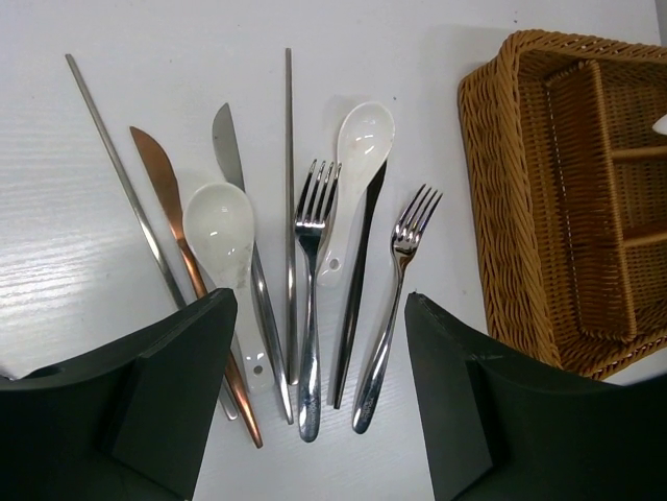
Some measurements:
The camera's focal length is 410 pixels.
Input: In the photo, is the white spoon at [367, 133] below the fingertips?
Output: no
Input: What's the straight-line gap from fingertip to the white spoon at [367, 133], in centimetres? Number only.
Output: 18.4
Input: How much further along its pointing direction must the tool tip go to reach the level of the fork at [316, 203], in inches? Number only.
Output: 5.2
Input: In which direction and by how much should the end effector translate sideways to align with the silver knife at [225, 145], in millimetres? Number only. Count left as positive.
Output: 65
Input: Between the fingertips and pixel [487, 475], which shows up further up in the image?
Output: the fingertips
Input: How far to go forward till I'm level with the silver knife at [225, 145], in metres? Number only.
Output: 0.140
